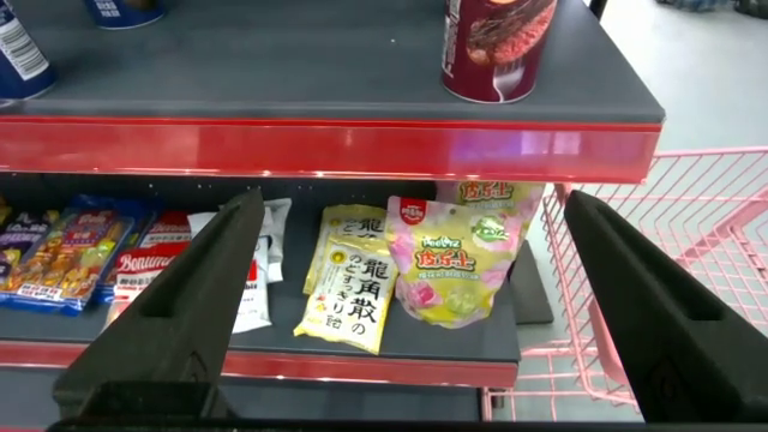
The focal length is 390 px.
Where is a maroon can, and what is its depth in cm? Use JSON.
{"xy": [497, 29], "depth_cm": 22.5}
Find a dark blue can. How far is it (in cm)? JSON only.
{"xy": [28, 76], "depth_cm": 27.4}
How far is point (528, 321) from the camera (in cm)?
112.3
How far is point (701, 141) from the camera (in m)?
1.715
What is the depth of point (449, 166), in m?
0.263
